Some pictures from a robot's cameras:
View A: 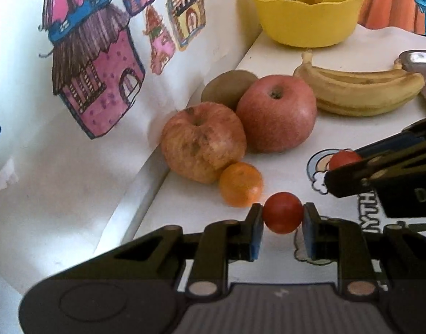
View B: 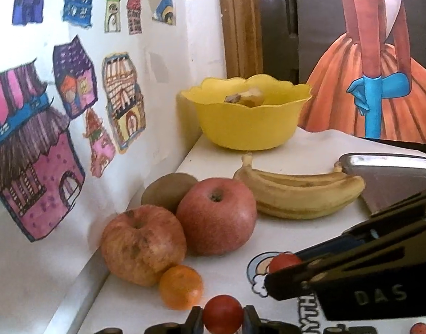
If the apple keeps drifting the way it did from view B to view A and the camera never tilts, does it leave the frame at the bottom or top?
top
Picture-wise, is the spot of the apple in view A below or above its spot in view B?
above
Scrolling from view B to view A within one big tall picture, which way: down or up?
down
